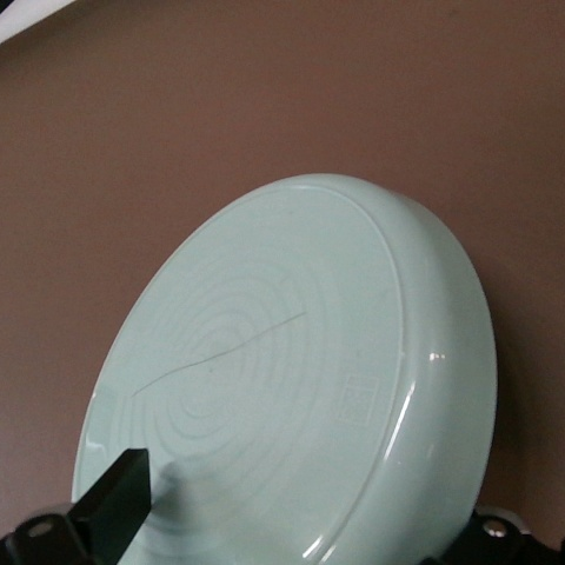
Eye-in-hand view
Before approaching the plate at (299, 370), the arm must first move 0.6 cm right and 4.1 cm up.
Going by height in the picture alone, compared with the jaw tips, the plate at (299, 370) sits higher.
